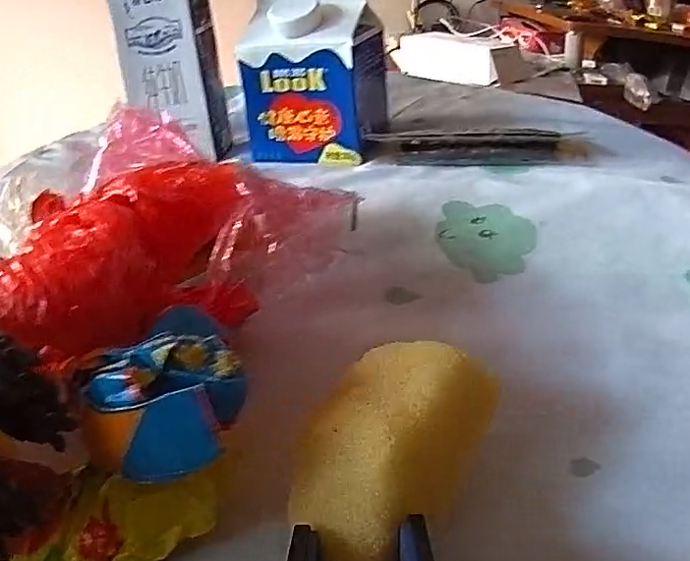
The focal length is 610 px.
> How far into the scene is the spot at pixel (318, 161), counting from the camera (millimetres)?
366 mm
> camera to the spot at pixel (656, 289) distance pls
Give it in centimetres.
21.9 cm
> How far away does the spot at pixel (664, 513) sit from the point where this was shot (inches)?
5.2 in
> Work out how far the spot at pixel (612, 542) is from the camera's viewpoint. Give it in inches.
5.0 in
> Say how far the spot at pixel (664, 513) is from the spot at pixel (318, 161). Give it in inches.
11.2 in
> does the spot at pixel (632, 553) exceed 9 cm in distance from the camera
yep
